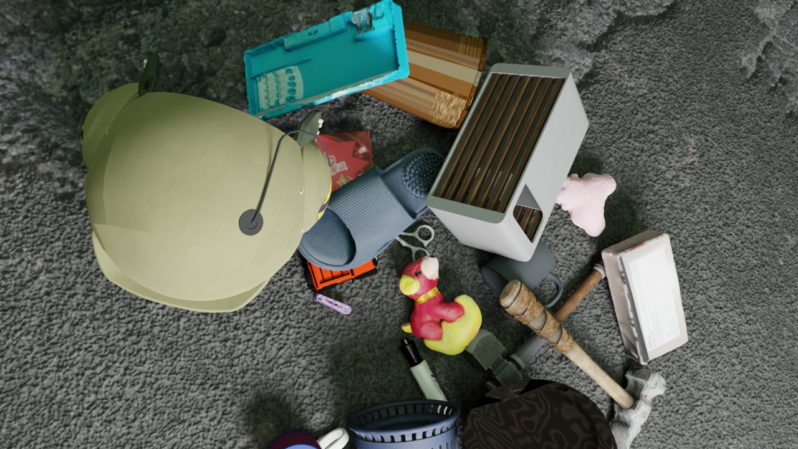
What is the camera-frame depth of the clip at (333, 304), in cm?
75.6
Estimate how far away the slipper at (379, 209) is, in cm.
73.6
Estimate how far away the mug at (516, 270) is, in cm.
80.1
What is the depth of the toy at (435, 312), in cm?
77.3
